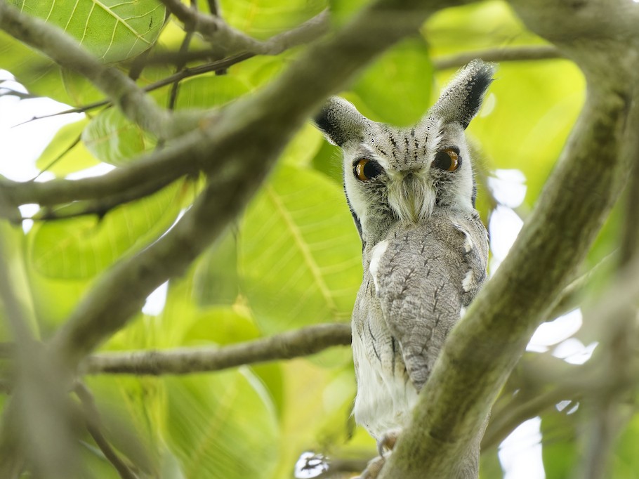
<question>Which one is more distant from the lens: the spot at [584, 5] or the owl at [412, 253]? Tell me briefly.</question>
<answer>The owl at [412, 253], I'd say.</answer>
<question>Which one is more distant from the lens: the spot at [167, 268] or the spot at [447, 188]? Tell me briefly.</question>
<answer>The spot at [447, 188], I'd say.</answer>
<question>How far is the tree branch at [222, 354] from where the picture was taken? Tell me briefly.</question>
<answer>Close to 58.3 cm.</answer>
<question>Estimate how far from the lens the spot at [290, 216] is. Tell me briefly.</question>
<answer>The spot at [290, 216] sits about 59.1 cm away.</answer>
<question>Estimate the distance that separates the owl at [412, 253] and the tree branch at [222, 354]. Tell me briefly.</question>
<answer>Roughly 11.5 cm.</answer>
